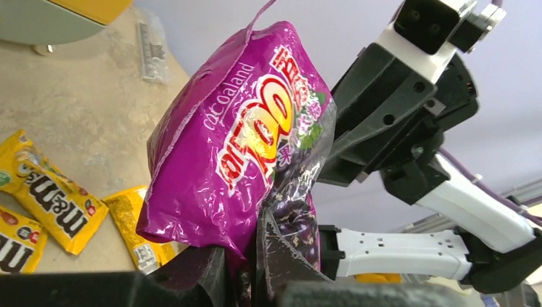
If you measured from the camera, would the surface at [159, 83] or the surface at [413, 245] be closer?
I'd say the surface at [413, 245].
Depth reading at the surface at [106, 303] (millimeters)?
Looks like 30 mm.
Tell me whether the surface at [297, 99] is closer to the camera than the surface at [130, 125]. True or false?
true
When you look at this picture and think about how far things are from the camera, which would you say is nearer, the surface at [409, 181] or the surface at [503, 276]?
Should be the surface at [409, 181].
Please determine how far apart the surface at [503, 276] and the surface at [413, 245] are. Use millimeters.
Best guess: 121 mm.
Let me check the distance from the surface at [106, 303] to the surface at [297, 99]. Use millimeters.
About 117 mm.
